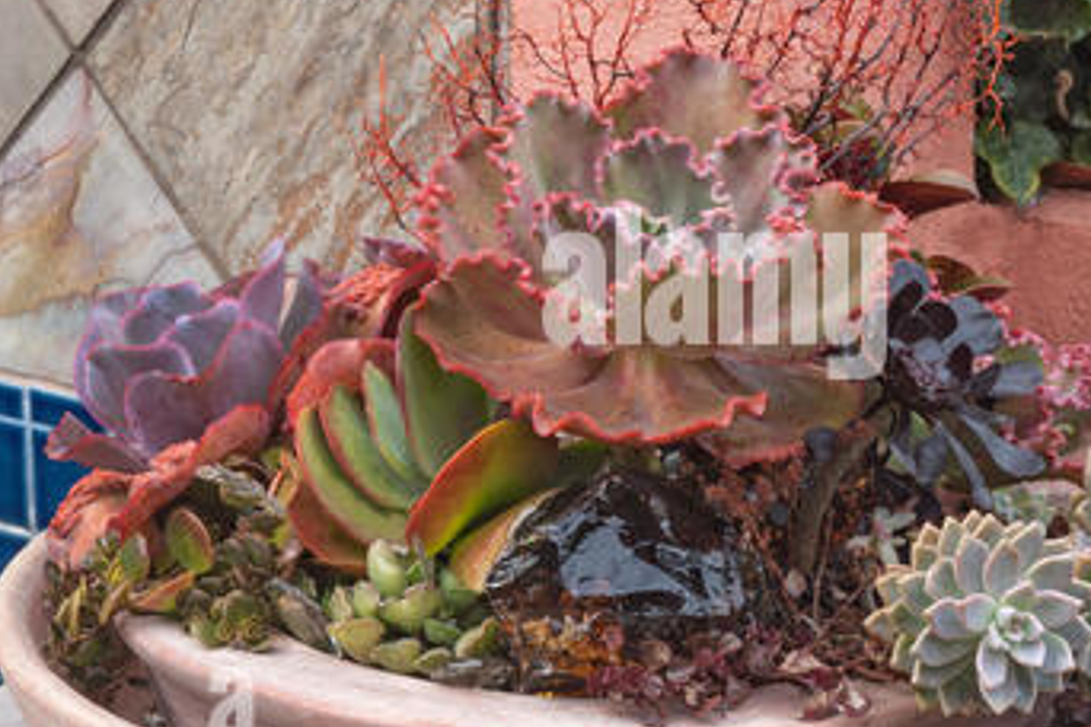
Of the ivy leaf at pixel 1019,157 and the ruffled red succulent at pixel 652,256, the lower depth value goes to the ruffled red succulent.
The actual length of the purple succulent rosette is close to 0.16 metres.
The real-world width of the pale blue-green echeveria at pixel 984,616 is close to 0.09 metres.
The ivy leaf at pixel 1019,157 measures 0.05 metres across.
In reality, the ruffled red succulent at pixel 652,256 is 0.20 metres wide.
